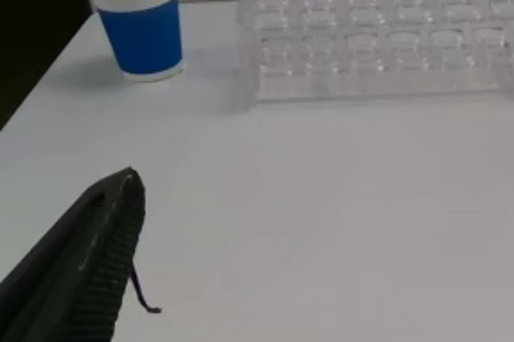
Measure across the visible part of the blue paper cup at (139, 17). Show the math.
True size: about 6.4 cm
Opposite edges: (101, 20), (179, 15)
Size in the image = sqrt((179 - 101)^2 + (20 - 15)^2) = 78 px
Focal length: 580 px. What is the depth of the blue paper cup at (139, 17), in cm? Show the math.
Distance = focal length * true size / size in the image = 580 * 6.4 / 78 = 47.6 cm
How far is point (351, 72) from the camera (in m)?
0.472
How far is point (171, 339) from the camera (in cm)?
30.7
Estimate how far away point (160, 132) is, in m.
0.459
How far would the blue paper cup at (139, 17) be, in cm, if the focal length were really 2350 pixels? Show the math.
Distance = focal length * true size / size in the image = 2350 * 6.4 / 78 = 192.8 cm
